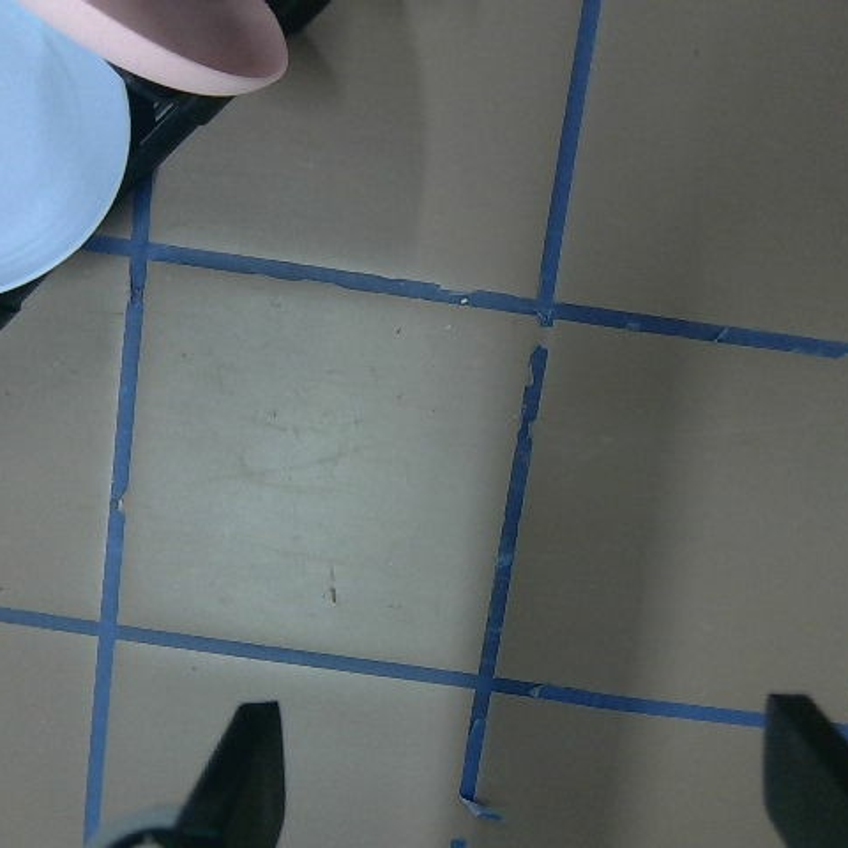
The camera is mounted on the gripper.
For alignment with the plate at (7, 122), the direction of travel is left.
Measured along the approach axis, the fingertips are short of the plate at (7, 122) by 30.1 cm.
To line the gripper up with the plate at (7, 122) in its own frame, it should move 25.4 cm to the left and 19.1 cm up.
